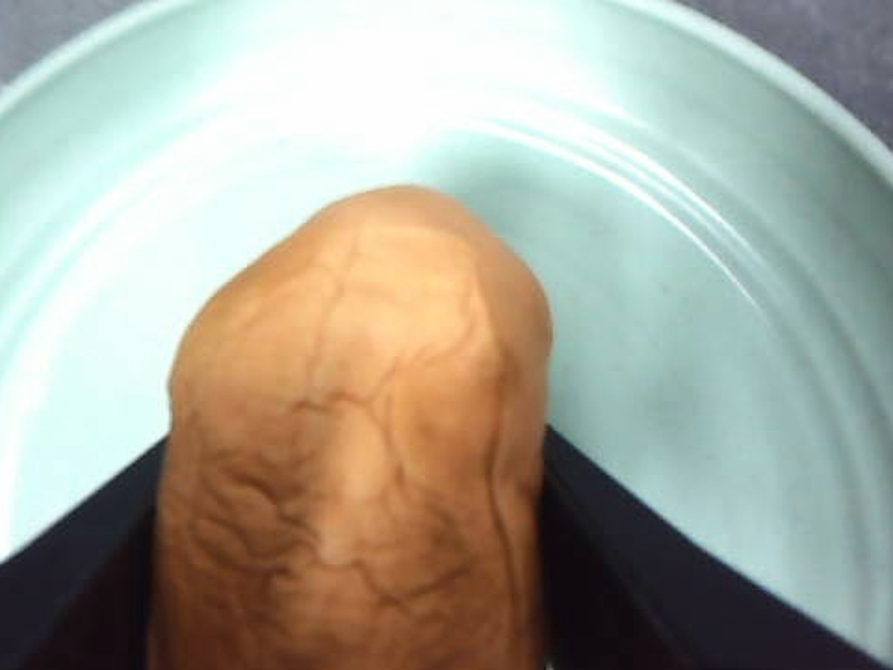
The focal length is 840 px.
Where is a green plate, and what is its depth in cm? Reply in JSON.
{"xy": [726, 238], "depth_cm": 14.0}
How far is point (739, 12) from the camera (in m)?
0.156
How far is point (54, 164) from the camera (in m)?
0.157
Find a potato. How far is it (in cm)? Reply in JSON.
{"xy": [346, 531], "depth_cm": 8.1}
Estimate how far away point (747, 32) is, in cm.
15.5
